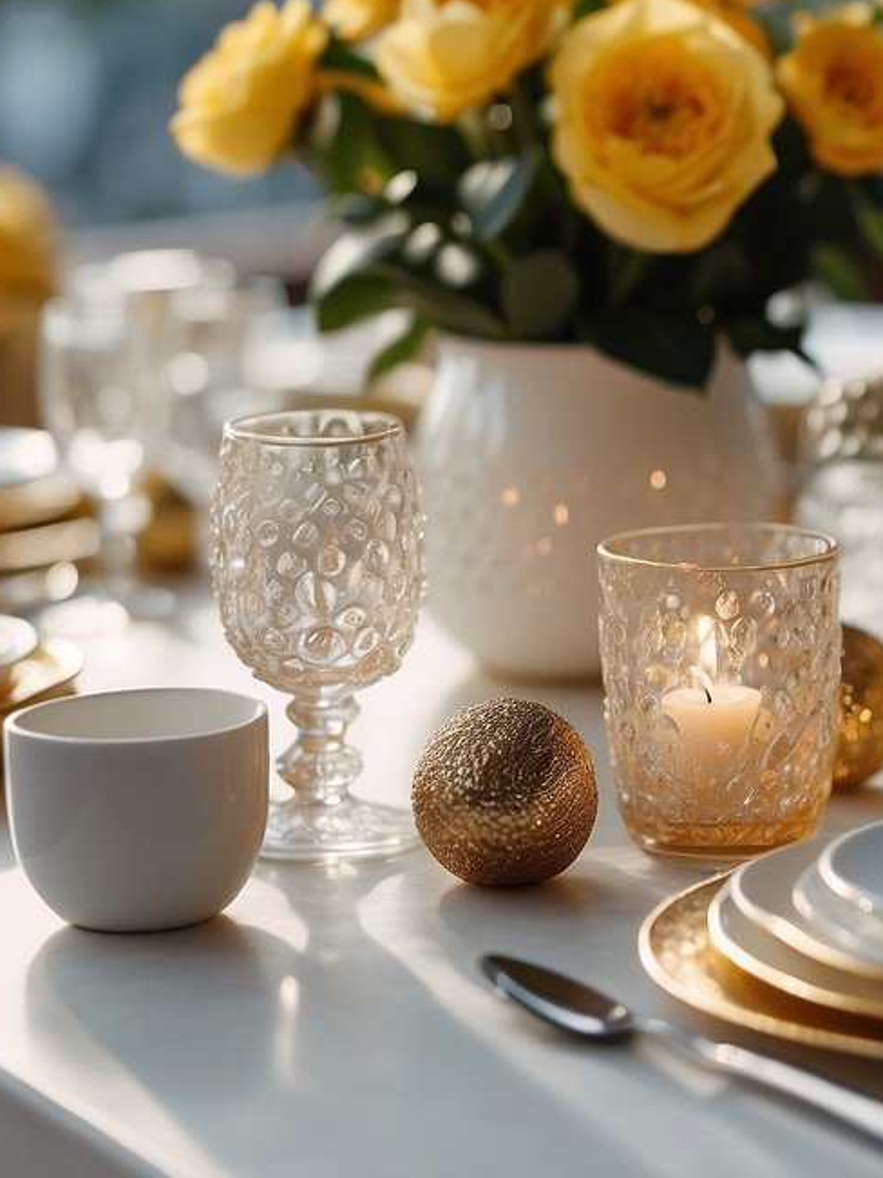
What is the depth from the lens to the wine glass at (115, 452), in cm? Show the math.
Edges: (100, 293), (132, 617)
Physical span across the line of sight ≈ 19.4 cm
Span in the image = √((132 - 100)² + (617 - 293)²) = 326 px
Focal length ≈ 2550 px
Depth = focal length × physical span / span in the image = 2550 × 19.4 / 326 = 151.7 cm
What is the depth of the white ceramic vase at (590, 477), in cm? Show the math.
Edges: (420, 504), (777, 504)
Physical span across the line of sight ≈ 18.8 cm
Span in the image = 777 - 420 = 357 px
Depth = focal length × physical span / span in the image = 2550 × 18.8 / 357 = 134.3 cm
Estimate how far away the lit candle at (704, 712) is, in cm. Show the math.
Edges: (704, 615), (716, 788)
Physical span across the line of sight ≈ 7.0 cm
Span in the image = √((716 - 704)² + (788 - 615)²) = 173 px
Depth = focal length × physical span / span in the image = 2550 × 7.0 / 173 = 103.2 cm
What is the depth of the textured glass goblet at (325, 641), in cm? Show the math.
Edges: (317, 410), (317, 861)
Physical span across the line of sight ≈ 19.1 cm
Span in the image = 861 - 410 = 451 px
Depth = focal length × physical span / span in the image = 2550 × 19.1 / 451 = 108.0 cm
